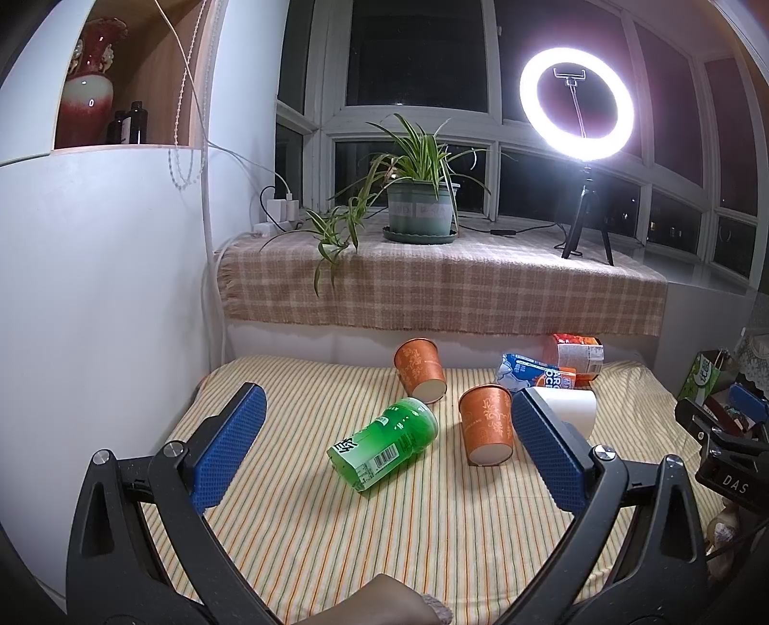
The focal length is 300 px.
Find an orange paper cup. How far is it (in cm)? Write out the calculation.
Pixel: (417, 363)
Endpoints: (400, 376), (441, 366)
Apparent size = √((441 − 400)² + (376 − 366)²) = 42 px
Real size ≈ 6.1 cm
Distance = focal length × real size ÷ apparent size = 300 × 6.1 ÷ 42 = 43.6 cm
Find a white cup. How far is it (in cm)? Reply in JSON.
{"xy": [572, 406], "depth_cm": 29.5}
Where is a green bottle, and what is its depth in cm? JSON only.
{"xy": [407, 426], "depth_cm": 29.7}
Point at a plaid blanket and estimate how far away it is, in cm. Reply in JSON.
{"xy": [481, 283], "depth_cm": 45.8}
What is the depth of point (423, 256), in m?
0.456
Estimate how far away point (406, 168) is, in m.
0.499
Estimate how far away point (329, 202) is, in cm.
114.8
